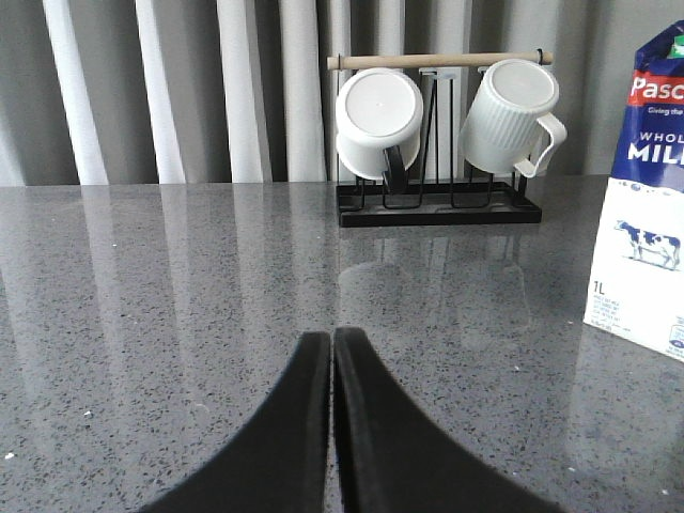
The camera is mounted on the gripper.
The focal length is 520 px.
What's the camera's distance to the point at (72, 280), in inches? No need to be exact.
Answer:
18 in
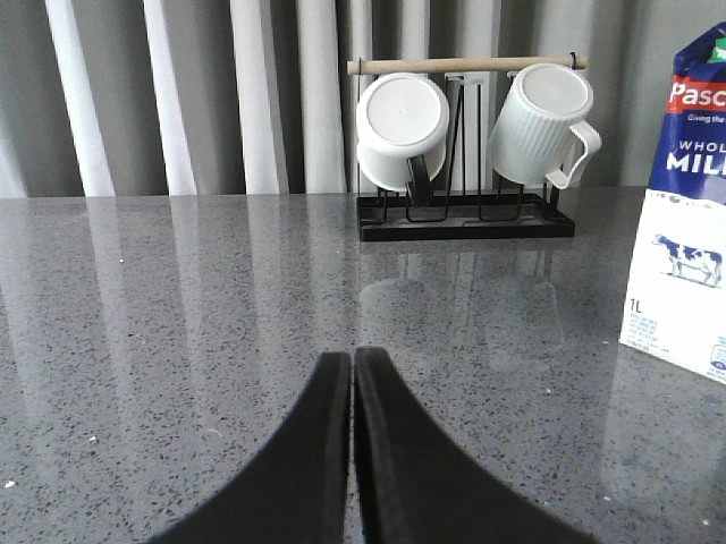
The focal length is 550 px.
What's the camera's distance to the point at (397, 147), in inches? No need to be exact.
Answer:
20 in
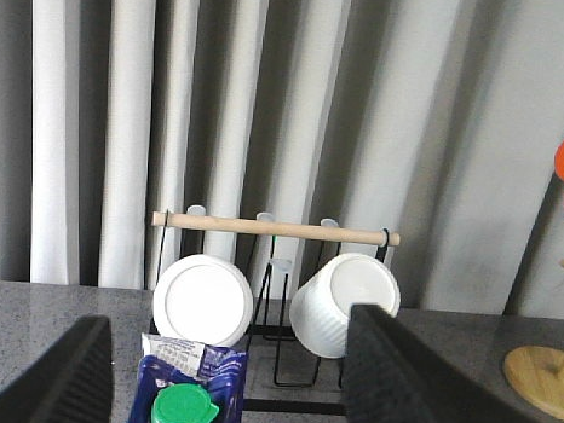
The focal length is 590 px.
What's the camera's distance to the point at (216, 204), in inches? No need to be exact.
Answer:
29 in
